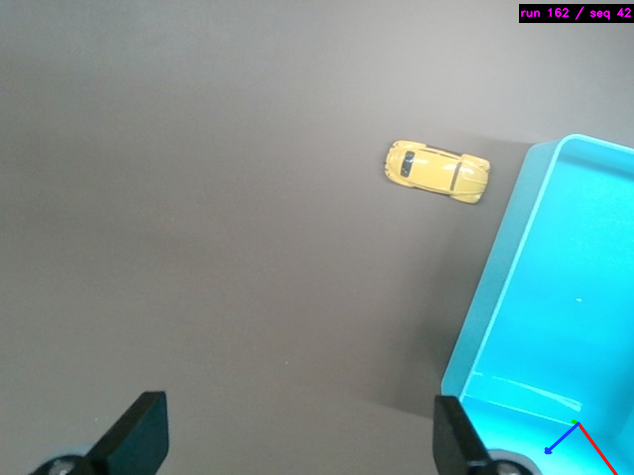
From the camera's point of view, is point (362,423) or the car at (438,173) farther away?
Point (362,423) is the farther one.
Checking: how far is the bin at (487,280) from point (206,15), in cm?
Just about 40.0cm.
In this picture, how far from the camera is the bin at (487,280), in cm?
The bin at (487,280) sits about 45.9cm away.
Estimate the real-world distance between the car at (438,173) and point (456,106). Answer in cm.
I get 7.7cm.
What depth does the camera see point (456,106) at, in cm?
Roughly 46.7cm from the viewpoint.
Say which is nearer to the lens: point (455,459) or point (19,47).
The closer one is point (455,459).
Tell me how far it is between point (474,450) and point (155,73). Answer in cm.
I'd say 49.7cm.
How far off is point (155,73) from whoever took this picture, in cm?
That's 49.7cm.
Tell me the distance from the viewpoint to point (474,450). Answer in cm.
11.3cm from the camera.
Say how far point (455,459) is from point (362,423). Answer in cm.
That's roughly 47.7cm.
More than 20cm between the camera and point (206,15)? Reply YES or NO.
YES
